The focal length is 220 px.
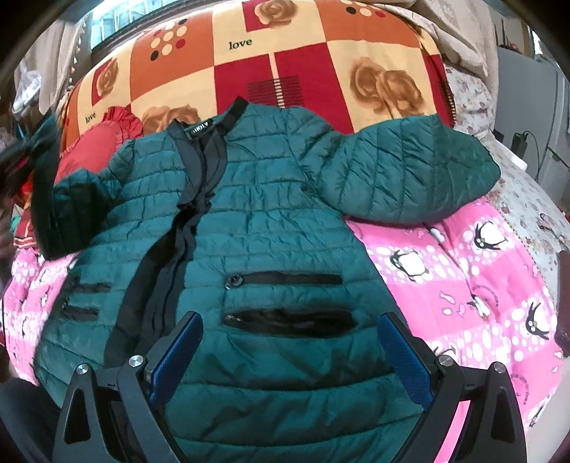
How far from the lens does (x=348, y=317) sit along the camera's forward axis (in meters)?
0.182

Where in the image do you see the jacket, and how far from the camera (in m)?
(249, 232), 0.277 m

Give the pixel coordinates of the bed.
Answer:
(481, 285)

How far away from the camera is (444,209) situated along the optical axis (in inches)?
10.22

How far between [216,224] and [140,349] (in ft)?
0.602

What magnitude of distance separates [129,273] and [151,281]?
0.046m

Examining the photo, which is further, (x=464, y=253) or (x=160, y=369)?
(x=464, y=253)

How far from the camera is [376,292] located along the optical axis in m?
0.199

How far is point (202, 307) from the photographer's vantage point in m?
0.187

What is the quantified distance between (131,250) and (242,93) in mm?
376

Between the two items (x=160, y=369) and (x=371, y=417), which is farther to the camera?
(x=371, y=417)

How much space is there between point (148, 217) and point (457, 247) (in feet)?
1.618

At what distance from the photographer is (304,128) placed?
0.343m

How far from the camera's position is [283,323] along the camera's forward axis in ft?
0.586

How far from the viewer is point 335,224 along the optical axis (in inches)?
11.34

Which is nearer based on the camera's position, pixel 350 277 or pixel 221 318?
pixel 221 318

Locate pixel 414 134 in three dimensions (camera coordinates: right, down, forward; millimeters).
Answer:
(176, -160, 233)

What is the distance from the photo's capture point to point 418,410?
0.367 feet

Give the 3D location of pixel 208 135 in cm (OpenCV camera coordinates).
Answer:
(-14.5, -21.1, 34.5)
